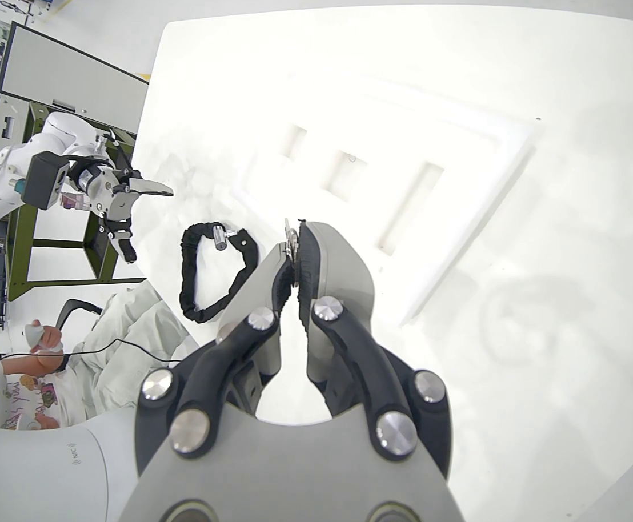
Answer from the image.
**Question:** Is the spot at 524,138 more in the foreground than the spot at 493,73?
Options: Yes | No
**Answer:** Yes

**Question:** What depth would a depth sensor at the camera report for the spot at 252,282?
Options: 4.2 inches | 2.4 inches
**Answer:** 4.2 inches

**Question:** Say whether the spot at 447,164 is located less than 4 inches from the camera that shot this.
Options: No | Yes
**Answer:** No

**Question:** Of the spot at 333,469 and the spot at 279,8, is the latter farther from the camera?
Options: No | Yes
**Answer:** Yes

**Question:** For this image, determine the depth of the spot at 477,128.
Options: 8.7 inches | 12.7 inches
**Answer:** 8.7 inches

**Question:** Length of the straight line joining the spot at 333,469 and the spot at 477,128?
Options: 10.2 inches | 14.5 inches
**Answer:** 10.2 inches

